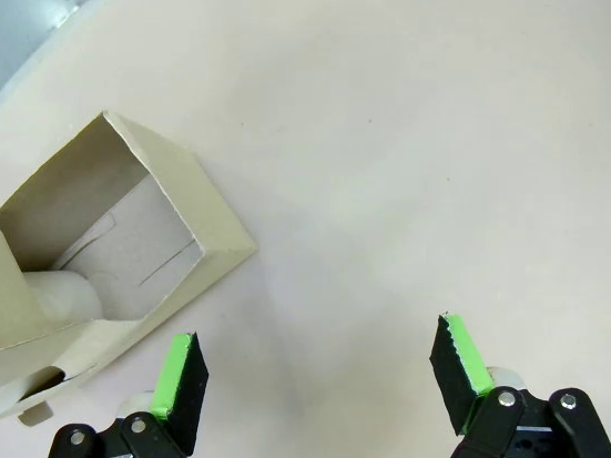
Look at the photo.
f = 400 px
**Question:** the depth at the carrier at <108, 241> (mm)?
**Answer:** 260 millimetres

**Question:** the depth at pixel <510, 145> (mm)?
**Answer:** 231 millimetres

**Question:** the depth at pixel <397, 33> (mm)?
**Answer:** 244 millimetres

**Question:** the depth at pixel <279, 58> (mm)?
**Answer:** 253 millimetres

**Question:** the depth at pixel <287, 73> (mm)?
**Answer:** 252 millimetres

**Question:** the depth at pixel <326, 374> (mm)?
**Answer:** 236 millimetres

